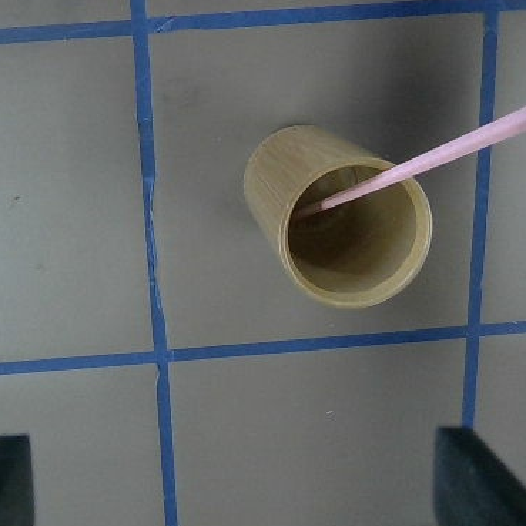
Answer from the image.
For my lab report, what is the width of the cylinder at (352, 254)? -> Probably around 3.1 in.
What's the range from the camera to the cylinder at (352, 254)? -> That's 16.1 in.
